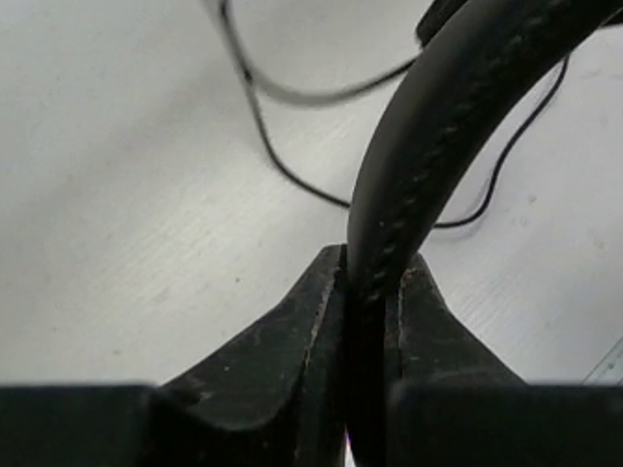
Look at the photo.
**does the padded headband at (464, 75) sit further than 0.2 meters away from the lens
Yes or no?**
no

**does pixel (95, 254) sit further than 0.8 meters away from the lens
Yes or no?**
no

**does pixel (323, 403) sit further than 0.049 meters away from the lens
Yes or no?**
yes

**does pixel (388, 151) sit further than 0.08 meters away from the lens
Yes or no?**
yes

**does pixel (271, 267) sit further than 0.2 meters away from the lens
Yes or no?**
yes

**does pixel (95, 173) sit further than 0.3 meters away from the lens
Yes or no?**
yes

